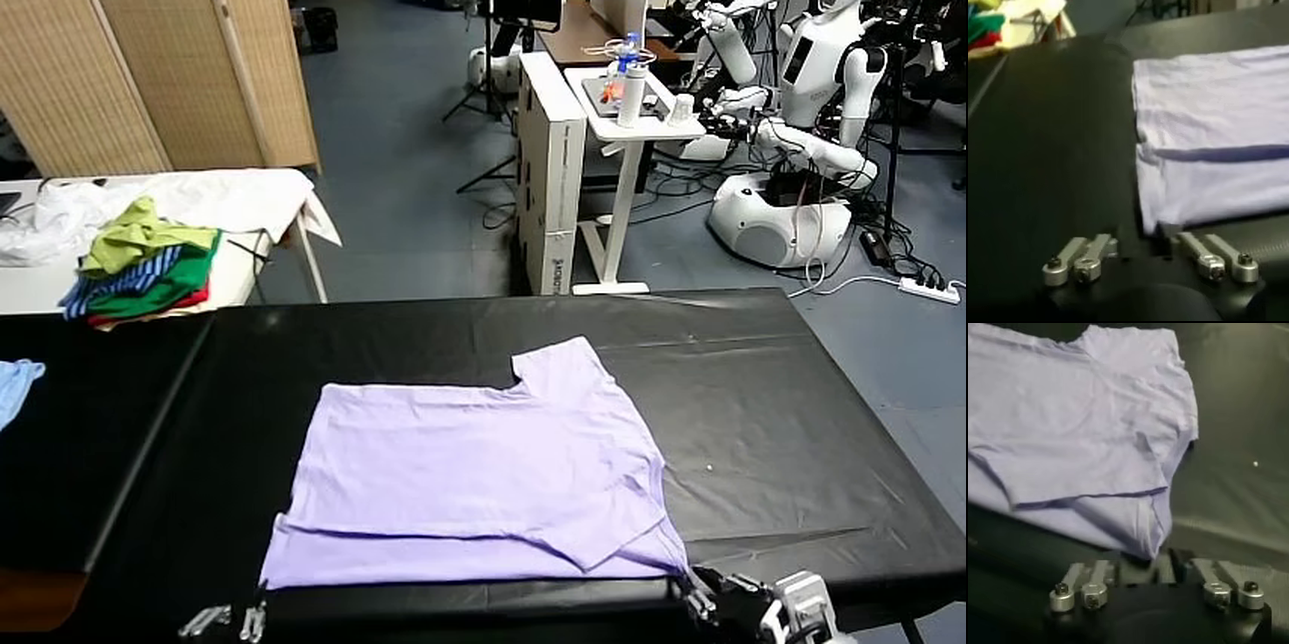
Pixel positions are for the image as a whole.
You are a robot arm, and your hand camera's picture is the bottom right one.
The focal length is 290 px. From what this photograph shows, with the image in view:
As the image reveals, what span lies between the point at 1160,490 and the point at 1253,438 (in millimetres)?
159

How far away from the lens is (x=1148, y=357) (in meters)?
0.46

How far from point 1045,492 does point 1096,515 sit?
0.06 meters

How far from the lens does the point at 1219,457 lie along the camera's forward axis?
341mm

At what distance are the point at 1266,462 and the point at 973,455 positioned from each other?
0.34 metres

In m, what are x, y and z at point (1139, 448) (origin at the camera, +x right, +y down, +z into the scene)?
(0.013, -0.041, 0.335)

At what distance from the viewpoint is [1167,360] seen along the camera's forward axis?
46.0 centimetres

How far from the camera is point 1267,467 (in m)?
0.33

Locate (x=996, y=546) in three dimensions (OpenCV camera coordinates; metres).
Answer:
(-0.121, 0.057, 0.262)

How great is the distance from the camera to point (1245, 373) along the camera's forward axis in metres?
0.45

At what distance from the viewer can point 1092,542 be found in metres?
0.26

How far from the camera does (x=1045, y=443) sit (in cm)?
33.5

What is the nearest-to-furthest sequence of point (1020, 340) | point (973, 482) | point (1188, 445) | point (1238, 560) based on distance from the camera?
1. point (1238, 560)
2. point (973, 482)
3. point (1188, 445)
4. point (1020, 340)

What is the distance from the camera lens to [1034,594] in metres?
0.24

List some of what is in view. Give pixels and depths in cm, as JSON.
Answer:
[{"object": "shirt", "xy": [1053, 419], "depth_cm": 36.6}]

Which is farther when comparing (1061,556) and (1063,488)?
(1063,488)

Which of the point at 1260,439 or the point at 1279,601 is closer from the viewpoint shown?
the point at 1279,601

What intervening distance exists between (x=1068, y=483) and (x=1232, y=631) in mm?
210
